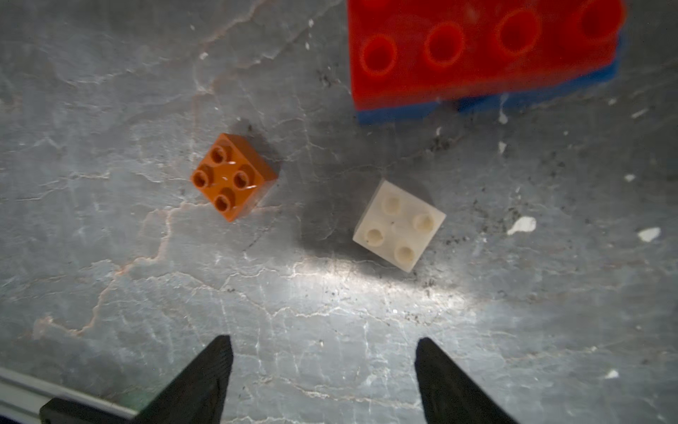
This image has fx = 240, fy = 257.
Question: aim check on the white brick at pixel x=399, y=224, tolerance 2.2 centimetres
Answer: No

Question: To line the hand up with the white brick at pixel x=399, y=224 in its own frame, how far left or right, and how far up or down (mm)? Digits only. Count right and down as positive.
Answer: 32, -36

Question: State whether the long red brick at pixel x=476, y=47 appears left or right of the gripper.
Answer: right

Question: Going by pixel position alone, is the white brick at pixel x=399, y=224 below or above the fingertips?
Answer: Above

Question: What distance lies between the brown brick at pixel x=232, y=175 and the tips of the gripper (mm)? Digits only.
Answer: 85

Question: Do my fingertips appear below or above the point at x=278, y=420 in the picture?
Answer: Above

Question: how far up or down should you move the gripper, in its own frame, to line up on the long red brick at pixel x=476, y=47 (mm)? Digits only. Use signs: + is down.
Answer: -96

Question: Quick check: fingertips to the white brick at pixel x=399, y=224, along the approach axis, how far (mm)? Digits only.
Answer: 31

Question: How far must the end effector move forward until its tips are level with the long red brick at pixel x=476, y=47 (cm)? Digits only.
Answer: 0.9

